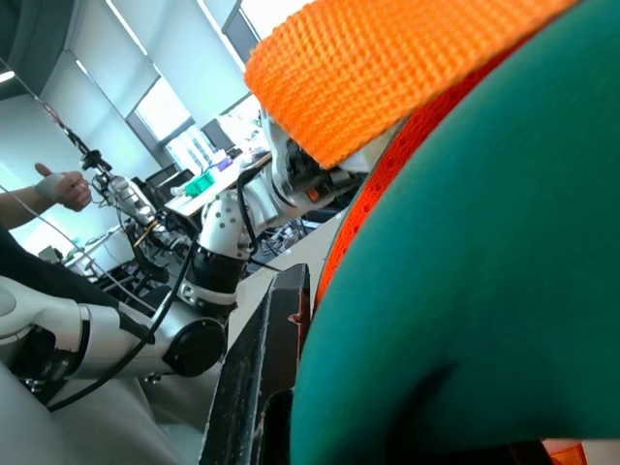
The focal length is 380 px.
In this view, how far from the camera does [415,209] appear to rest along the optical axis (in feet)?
0.163

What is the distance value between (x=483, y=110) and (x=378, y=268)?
0.94 inches

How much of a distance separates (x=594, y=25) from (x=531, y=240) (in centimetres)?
2.5

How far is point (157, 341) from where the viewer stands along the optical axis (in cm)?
36.7

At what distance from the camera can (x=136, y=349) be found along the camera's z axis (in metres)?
0.348

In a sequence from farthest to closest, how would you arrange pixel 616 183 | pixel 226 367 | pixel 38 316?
pixel 38 316
pixel 226 367
pixel 616 183

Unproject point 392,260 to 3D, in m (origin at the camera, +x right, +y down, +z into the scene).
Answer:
(0.012, 0.004, 0.051)

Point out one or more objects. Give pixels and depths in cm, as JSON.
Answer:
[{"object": "orange strap", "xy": [407, 68], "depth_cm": 6.0}]

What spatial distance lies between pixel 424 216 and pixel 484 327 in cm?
1.9

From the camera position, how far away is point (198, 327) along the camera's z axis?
372 millimetres

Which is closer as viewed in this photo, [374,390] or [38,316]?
[374,390]

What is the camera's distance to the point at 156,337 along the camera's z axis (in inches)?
14.48

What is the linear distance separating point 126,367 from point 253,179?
0.702ft

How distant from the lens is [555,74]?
0.043m

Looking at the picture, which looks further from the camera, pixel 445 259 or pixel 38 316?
pixel 38 316

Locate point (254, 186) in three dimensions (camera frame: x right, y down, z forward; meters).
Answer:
(-0.049, -0.044, 0.372)

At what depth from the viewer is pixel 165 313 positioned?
372mm

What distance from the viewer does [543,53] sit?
0.043 meters
